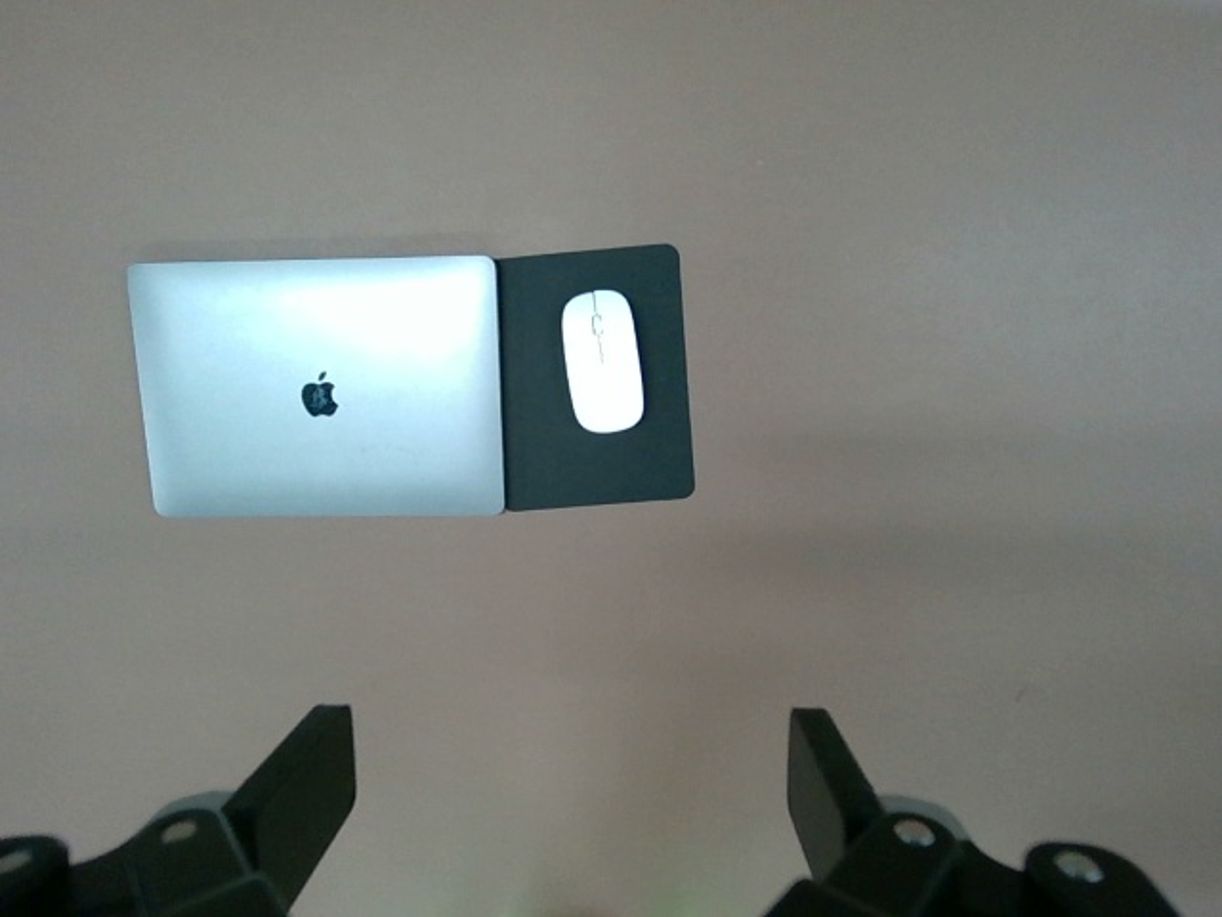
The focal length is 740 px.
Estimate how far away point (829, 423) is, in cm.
61.4
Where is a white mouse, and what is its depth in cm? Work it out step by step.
Position in the image: (596, 323)
Endpoints: (593, 291), (611, 433)
Size in pixels = √((611 − 593)² + (433 − 291)²) = 143 px
Actual size ≈ 11.5 cm
Distance = focal length × actual size ÷ size in pixels = 740 × 11.5 ÷ 143 = 59.5 cm
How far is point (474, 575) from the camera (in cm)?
64.0
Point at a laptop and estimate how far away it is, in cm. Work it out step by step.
Position in the image: (312, 386)
Endpoints: (140, 392), (499, 385)
Size in pixels = √((499 − 140)² + (392 − 385)²) = 359 px
Actual size ≈ 30.3 cm
Distance = focal length × actual size ÷ size in pixels = 740 × 30.3 ÷ 359 = 62.5 cm
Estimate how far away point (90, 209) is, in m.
0.596
